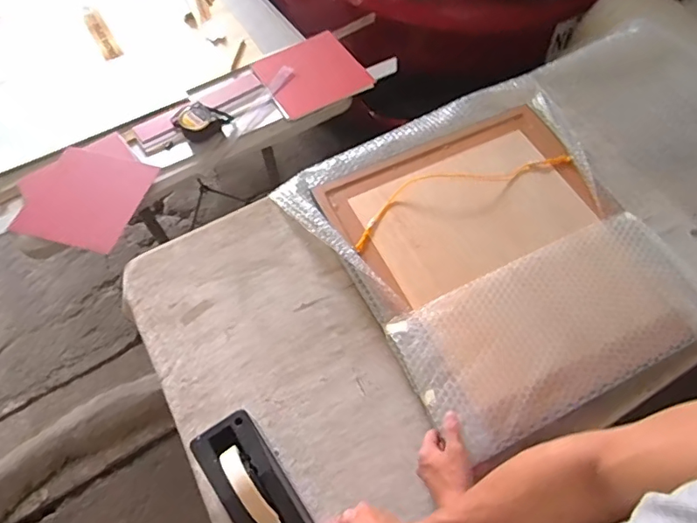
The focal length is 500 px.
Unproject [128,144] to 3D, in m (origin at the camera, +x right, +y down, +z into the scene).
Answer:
(-0.427, -0.228, 0.997)

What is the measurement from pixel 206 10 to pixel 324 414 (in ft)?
3.29

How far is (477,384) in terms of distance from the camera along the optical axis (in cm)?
68.9

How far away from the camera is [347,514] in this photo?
0.57 m

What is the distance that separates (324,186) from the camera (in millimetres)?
890

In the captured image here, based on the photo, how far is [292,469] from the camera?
2.235ft

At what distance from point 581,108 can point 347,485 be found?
809mm

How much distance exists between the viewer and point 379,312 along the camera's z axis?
0.77 meters

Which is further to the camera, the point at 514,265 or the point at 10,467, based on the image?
the point at 10,467

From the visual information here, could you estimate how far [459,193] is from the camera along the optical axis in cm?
87.3

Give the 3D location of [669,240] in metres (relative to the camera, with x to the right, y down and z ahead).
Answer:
(0.520, -0.033, 0.794)

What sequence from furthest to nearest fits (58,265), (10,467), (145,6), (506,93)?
(58,265), (10,467), (145,6), (506,93)

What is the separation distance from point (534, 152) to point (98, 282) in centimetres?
142.9

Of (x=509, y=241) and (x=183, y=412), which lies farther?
(x=509, y=241)

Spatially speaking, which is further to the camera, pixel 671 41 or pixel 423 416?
pixel 671 41

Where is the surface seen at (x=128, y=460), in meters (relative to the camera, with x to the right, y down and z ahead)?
(-0.623, 0.564, 1.448)

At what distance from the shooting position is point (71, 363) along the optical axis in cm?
160.1

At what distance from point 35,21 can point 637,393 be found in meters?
1.46

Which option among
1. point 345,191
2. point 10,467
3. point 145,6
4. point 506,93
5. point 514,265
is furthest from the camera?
point 10,467

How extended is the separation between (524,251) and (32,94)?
3.384 feet

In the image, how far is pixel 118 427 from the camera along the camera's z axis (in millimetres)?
1502

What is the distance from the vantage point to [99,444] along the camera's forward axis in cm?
148.2

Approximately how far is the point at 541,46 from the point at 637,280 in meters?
0.98
